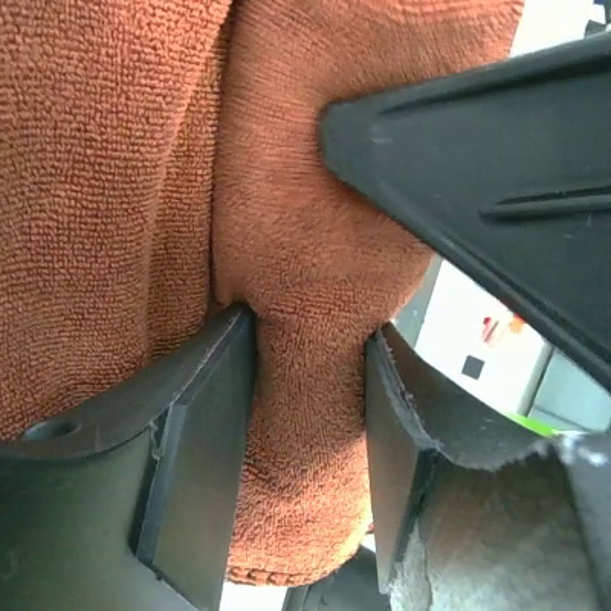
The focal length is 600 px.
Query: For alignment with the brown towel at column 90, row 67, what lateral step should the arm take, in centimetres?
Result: left by 3.1 cm
